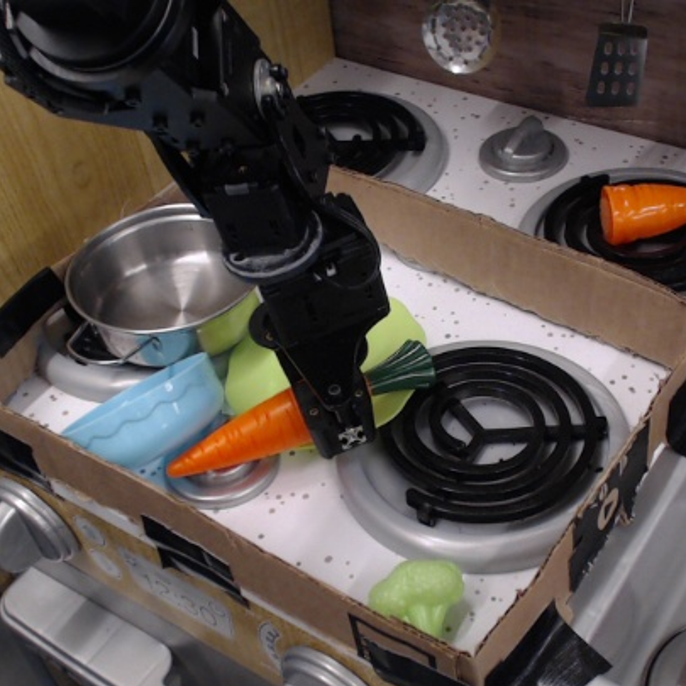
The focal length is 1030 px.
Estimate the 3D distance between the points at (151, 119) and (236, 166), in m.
0.050
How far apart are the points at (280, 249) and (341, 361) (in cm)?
5.2
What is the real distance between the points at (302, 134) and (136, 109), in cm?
6.6
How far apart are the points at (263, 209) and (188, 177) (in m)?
0.029
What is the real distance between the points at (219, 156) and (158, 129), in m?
0.038
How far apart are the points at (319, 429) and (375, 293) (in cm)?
5.9
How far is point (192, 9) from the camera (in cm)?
29.5
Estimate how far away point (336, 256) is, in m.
0.382
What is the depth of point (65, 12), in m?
0.249
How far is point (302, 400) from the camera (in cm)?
41.1
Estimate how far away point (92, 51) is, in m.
0.256
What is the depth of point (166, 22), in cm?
25.7
